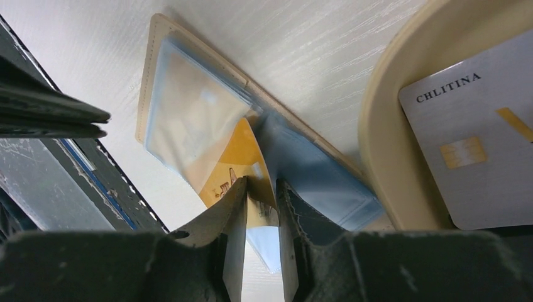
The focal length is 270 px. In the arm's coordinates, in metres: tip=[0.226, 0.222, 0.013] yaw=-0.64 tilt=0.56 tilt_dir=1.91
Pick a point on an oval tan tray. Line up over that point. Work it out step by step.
Oval tan tray: at (456, 27)
Where the gripper would land: (262, 182)
Gap right in the picture ~ 0.065 m
Gap up in the picture ~ 0.083 m
Picture right, in the arm's axes = (cos(yaw), sin(yaw)) = (cos(-0.64), sin(-0.64)) = (0.802, -0.597)
Picture up, in the arm's axes = (-sin(yaw), cos(yaw)) = (0.597, 0.802)
Move = gap right * picture right + gap up * picture up = 0.065 * (0.802, -0.597) + 0.083 * (0.597, 0.802) = (0.102, 0.028) m
New position = tip + move = (0.226, 0.222) + (0.102, 0.028) = (0.328, 0.250) m
Distance to move = sqrt(0.102**2 + 0.028**2) = 0.106 m
Lined up before moving (within 0.02 m)? 0.106 >= 0.02, so no
